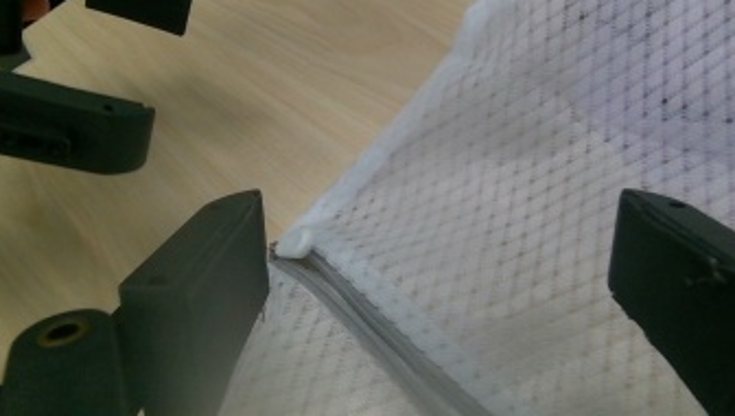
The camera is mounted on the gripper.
the spot at pixel x=38, y=224 range from camera: 236 mm
the spot at pixel x=659, y=99 camera depth: 159 mm
closest to lens, the spot at pixel x=438, y=22 or the grey zipper at x=392, y=338: the grey zipper at x=392, y=338
depth of the spot at pixel x=138, y=198: 227 mm
closer one (the spot at pixel x=453, y=82, the spot at pixel x=722, y=259): the spot at pixel x=722, y=259
the spot at pixel x=324, y=397 distance to camera: 161 mm
line length the spot at pixel x=722, y=259 to the grey zipper at x=392, y=338: 112 mm
